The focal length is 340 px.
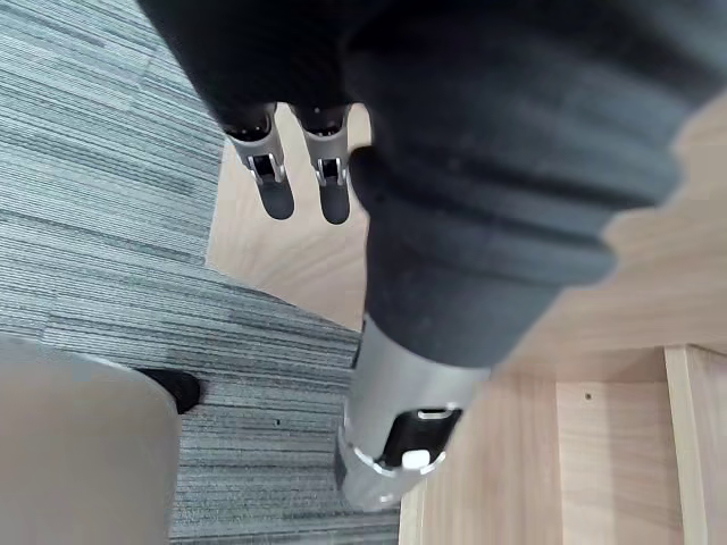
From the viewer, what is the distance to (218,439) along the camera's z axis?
525 millimetres

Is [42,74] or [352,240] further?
[42,74]

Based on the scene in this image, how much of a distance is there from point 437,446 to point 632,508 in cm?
76.8

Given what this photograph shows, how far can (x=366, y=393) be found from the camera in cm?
7.7

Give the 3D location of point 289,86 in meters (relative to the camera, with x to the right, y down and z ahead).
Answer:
(-0.016, -0.037, 0.066)

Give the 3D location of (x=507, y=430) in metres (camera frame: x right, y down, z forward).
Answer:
(0.265, 0.297, 0.686)

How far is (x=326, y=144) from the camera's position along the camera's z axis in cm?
12.8

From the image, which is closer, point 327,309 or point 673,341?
point 673,341

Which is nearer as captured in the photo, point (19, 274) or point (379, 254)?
point (379, 254)

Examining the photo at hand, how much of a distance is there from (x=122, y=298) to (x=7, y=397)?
1.252 feet

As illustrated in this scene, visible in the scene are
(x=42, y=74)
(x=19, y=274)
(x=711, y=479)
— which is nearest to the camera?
(x=711, y=479)

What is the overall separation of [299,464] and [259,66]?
0.618 meters

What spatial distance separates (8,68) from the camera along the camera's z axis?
51.3 cm

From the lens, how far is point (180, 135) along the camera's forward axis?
609 mm

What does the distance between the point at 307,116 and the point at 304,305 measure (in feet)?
1.527

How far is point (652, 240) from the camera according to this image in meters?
0.205

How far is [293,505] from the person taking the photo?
0.548 m

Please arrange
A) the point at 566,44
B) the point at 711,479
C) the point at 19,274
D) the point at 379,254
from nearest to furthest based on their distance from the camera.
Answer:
1. the point at 566,44
2. the point at 379,254
3. the point at 711,479
4. the point at 19,274

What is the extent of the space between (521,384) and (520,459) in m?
0.144

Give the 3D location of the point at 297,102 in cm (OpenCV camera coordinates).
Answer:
(-1.6, -3.8, 7.3)

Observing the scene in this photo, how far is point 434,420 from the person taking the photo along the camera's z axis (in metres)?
0.075

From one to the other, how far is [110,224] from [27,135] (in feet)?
0.561

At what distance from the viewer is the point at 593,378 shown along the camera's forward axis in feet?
2.071
